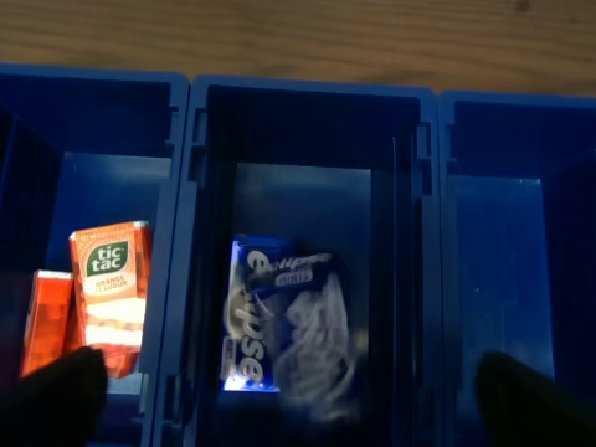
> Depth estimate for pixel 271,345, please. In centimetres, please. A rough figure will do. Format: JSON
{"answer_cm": 20}
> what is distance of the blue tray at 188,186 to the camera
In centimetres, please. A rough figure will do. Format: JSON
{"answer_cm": 15}
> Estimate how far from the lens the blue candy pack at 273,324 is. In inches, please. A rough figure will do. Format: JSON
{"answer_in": 8}
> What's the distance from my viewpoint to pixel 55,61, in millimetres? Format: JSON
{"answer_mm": 257}
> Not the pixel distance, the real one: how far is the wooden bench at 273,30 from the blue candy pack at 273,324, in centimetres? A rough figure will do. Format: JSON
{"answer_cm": 19}
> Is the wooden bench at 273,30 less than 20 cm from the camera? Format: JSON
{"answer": false}
